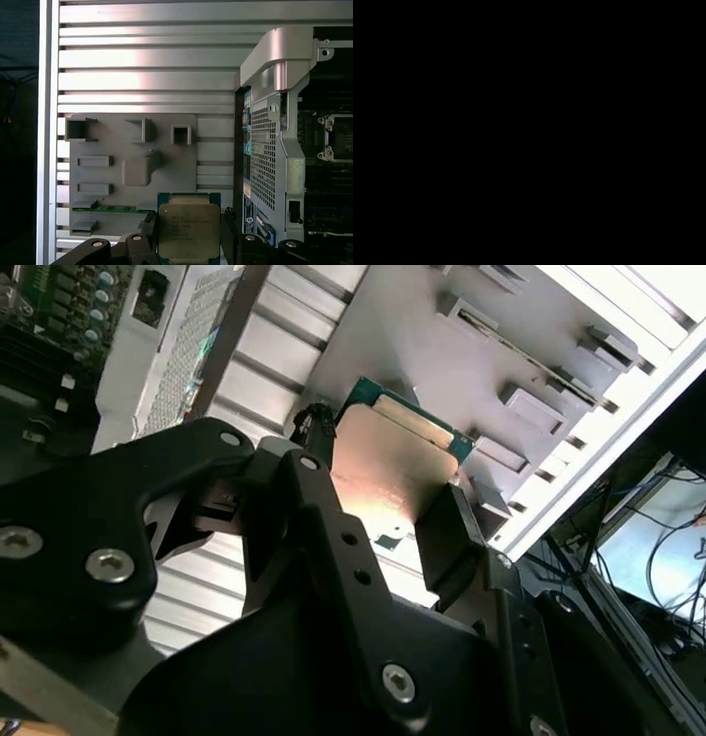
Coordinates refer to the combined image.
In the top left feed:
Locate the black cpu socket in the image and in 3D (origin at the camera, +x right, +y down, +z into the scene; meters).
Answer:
(337, 138), at (0.252, 0.005, 0.336)

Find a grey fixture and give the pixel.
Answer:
(133,160)

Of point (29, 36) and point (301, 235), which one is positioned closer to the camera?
point (301, 235)

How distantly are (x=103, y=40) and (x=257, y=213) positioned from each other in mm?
383

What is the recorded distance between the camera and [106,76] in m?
0.380

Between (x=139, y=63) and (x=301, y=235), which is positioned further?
(x=139, y=63)

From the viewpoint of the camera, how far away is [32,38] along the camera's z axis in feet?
4.148

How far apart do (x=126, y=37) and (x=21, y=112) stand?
118.9 centimetres

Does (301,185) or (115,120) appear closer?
(301,185)

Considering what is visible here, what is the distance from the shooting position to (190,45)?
371mm

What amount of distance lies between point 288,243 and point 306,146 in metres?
0.279

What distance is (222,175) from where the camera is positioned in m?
0.368

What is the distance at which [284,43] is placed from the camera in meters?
0.197

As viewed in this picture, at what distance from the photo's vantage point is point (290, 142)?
0.207 meters

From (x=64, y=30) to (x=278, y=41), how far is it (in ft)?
1.188

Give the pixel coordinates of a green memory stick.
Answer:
(110, 207)

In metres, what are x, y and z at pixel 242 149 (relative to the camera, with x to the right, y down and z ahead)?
(0.105, 0.022, 0.348)

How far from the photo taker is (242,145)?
0.348 meters

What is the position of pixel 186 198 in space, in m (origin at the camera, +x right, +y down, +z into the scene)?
(0.008, 0.047, 0.164)

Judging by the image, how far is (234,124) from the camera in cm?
36.6
